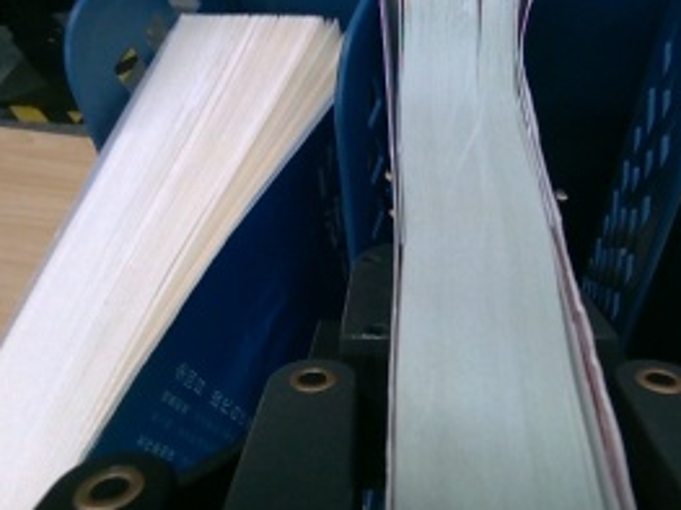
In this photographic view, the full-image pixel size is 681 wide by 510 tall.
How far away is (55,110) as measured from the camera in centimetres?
155.2

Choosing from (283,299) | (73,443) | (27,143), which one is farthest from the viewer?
(27,143)

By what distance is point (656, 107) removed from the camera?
0.16m

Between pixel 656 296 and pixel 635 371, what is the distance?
117 millimetres

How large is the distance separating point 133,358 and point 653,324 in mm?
150

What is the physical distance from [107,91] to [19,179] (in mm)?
422

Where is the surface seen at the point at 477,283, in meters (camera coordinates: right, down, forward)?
(0.020, 0.004, 0.078)

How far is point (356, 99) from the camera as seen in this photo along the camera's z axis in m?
0.15

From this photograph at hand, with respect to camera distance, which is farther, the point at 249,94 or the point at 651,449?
the point at 249,94

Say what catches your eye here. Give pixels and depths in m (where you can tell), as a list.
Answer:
- perforated blue divider [646, 203]
- upright book [490, 332]: 0.074 m
- white-paged book [154, 265]: 0.150 m

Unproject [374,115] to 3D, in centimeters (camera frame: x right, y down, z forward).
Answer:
(1.0, -4.1, 16.6)

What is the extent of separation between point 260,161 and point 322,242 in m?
0.06

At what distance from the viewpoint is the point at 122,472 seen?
0.06m

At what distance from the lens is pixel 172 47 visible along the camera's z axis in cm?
19.7

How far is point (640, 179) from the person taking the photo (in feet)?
0.54

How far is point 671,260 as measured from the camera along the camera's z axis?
16.4cm

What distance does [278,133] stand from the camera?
166 millimetres

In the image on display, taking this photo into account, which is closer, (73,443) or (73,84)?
(73,443)
